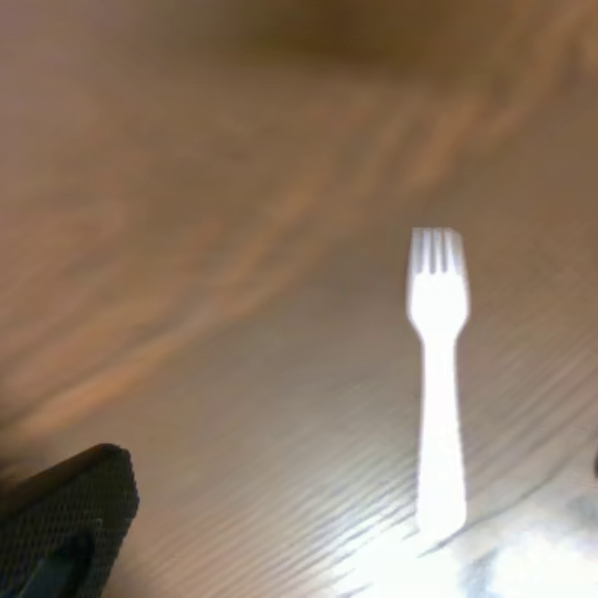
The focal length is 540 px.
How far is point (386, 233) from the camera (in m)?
0.27
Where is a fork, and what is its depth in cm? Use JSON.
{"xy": [437, 276], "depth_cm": 27.2}
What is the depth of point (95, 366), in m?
0.28
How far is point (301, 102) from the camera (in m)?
0.27
